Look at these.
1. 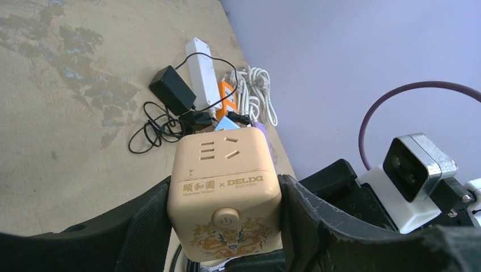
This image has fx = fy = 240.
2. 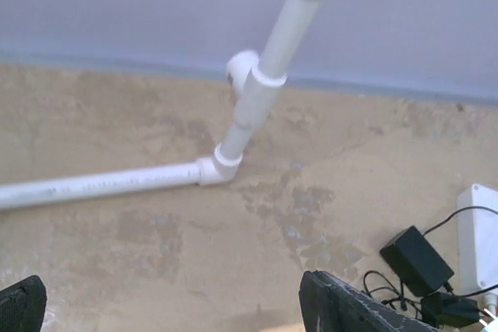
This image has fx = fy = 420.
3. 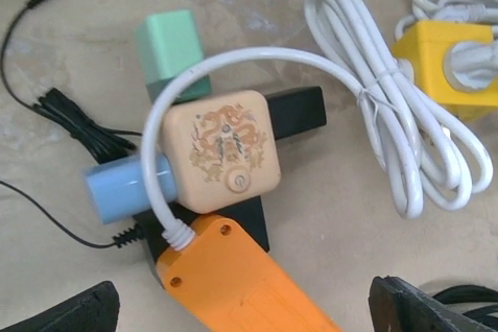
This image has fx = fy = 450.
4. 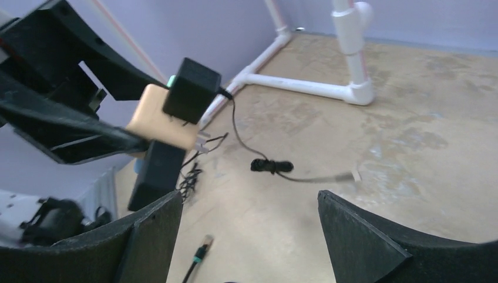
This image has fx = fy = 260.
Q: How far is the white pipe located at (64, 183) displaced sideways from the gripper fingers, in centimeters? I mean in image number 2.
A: left: 13.8 centimeters
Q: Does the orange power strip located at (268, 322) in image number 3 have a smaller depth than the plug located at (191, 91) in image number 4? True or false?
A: false
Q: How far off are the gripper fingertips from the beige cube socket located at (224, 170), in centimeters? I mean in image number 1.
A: 3.9 centimeters
